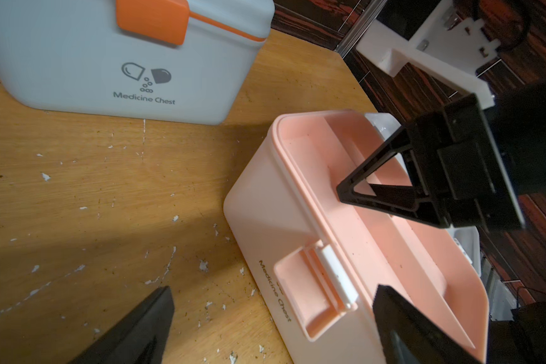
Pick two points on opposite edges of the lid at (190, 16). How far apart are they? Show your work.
True span ~ 12.4 cm
Edges: (116, 16), (273, 16)
Apparent span = 273 - 116 = 157 px
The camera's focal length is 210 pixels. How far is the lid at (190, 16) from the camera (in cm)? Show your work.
Distance = focal length * true span / apparent span = 210 * 12.4 / 157 = 16.6 cm
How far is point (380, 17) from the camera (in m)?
0.15
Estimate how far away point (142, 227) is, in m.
0.20
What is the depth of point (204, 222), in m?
0.23
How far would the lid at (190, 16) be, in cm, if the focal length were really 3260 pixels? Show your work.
Distance = focal length * true span / apparent span = 3260 * 12.4 / 157 = 257.5 cm
